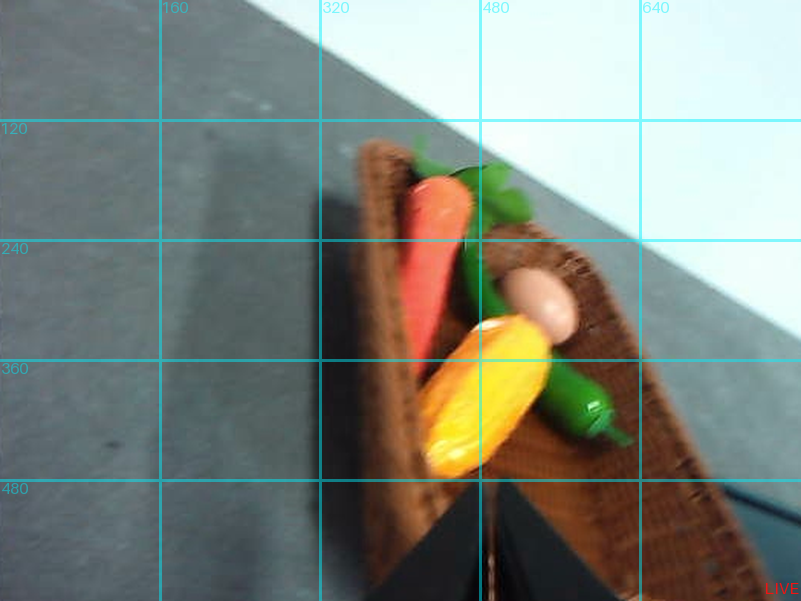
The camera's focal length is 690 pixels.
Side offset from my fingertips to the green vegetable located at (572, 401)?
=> 0.044 m right
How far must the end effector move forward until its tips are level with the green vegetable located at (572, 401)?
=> approximately 0.240 m
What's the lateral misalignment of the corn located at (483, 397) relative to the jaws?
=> 0.004 m left
